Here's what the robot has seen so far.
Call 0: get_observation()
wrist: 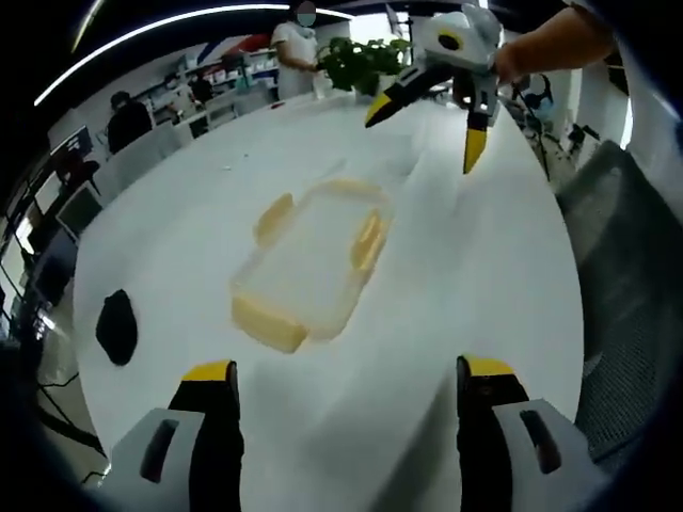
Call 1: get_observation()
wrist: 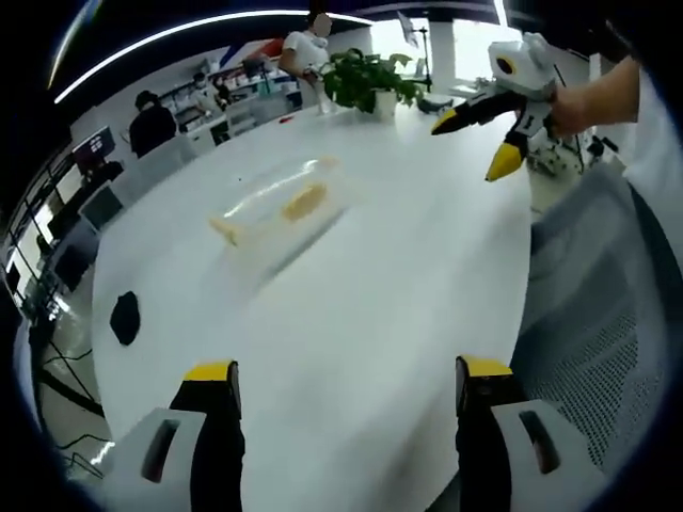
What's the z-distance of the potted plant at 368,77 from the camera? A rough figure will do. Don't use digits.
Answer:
Five hundred seventy-six millimetres
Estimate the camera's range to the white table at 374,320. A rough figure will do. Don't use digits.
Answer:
Two hundred ten millimetres
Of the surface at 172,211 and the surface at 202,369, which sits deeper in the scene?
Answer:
The surface at 172,211
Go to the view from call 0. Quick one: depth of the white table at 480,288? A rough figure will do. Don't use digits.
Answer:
One hundred sixty-eight millimetres
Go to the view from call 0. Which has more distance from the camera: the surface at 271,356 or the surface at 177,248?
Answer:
The surface at 177,248
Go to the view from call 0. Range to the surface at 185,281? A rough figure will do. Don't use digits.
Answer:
One hundred ninety-seven millimetres
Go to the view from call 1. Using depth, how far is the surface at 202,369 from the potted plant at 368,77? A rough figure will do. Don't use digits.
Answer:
Eight hundred twenty-eight millimetres
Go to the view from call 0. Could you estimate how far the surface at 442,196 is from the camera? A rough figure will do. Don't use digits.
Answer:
Two hundred fifty-seven millimetres
